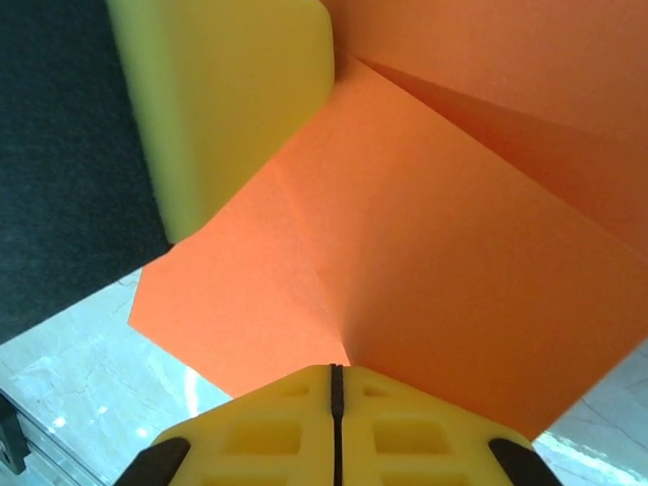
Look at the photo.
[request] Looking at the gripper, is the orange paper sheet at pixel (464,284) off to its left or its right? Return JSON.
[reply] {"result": "right"}
